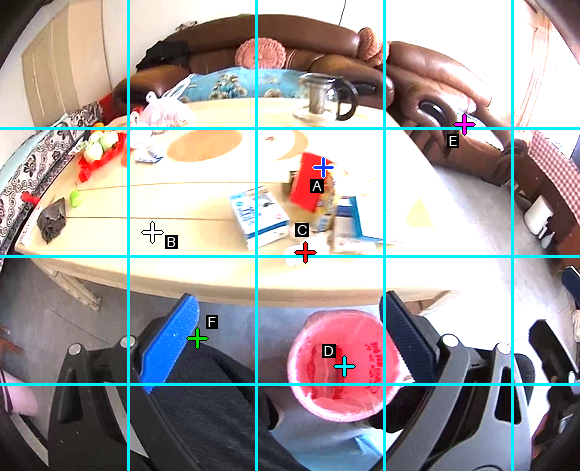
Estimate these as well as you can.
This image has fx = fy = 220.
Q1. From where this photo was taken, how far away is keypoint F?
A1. 0.650 meters.

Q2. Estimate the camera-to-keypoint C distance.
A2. 0.289 meters.

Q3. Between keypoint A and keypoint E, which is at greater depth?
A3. Keypoint E.

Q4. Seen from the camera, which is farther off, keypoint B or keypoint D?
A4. Keypoint D.

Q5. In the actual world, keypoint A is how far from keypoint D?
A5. 0.601 meters.

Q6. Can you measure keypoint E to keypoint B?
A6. 1.876 meters.

